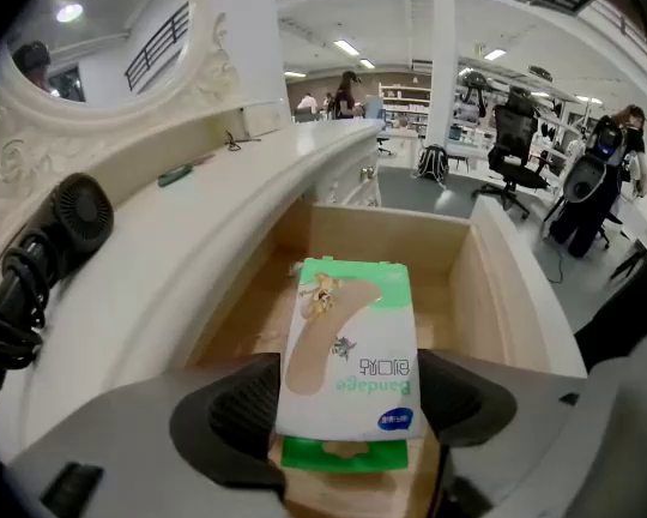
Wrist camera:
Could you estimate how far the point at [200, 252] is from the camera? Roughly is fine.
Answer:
8 cm
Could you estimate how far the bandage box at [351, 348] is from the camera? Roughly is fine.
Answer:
8 cm
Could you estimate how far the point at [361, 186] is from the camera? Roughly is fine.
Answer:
39 cm
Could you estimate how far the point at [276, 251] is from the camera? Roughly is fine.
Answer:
28 cm
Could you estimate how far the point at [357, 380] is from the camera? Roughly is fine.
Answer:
7 cm
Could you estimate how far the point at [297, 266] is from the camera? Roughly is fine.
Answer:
25 cm
